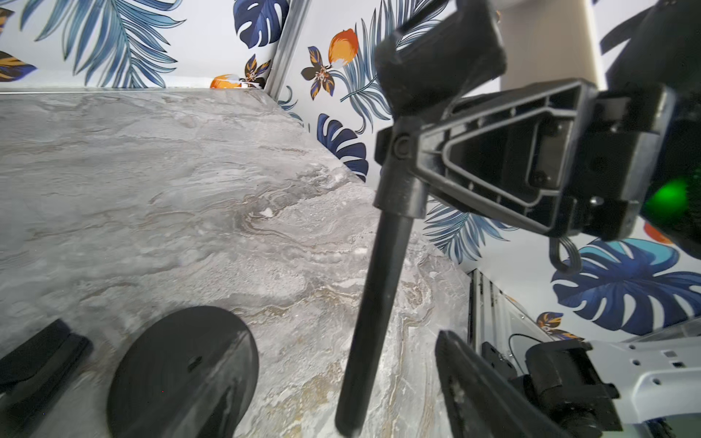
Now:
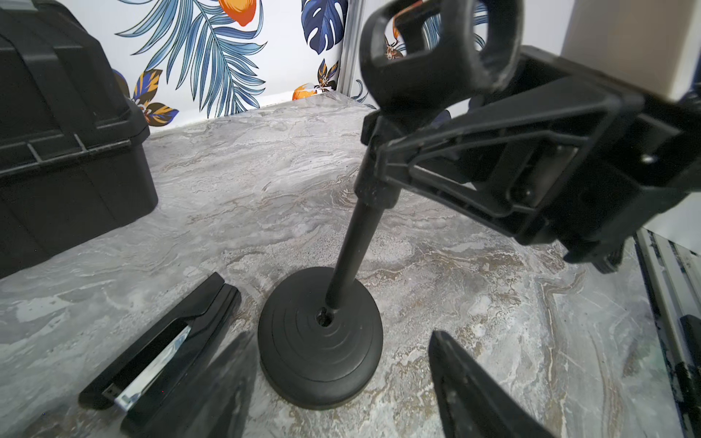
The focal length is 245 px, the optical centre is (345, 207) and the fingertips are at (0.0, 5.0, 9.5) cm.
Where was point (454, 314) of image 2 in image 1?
[329, 349]
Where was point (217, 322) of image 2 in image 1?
[51, 387]
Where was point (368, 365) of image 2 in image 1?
[236, 412]
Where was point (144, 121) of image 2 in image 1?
out of view
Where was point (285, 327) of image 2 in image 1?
[148, 378]
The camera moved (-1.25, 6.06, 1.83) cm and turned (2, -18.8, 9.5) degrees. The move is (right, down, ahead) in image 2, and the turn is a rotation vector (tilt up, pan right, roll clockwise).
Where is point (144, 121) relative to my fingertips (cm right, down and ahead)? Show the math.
In image 1: out of view, so can't triangulate
Depth ≈ 22.7 cm
Right of the camera ≈ -18.7 cm
Down from the camera ≈ -7.4 cm
Offset = (right, down, depth) - fingertips = (-18.7, -7.4, 22.7) - (0.0, 5.0, 9.5) = (-18.7, -12.4, 13.2) cm
Would closing now pinch that exact spot? no
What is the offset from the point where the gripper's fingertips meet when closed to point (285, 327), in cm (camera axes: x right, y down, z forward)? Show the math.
In image 1: (148, 378)
Lens distortion: small
With the camera's turn undone = (148, 378) rotated by (-2, 18.8, -9.5) degrees = (278, 382)
Shift in y = 382 - 327 = 55 px
Pixels from centre = 382 - 207 = 175 px
Depth = (focal length × move down - pixels from centre × move ahead) / shift = (245 × 6.06 - 175 × 1.83) / 55 = (1484.7 - 320.25) / 55 = 1164.45 / 55 = 21.2 cm
Right of the camera ≈ -5.2 cm
Down from the camera ≈ 9.7 cm
Offset = (right, down, depth) - fingertips = (-5.2, 9.7, 21.2) - (0.0, 5.0, 9.5) = (-5.2, 4.7, 11.7) cm
Would closing now pinch that exact spot? no
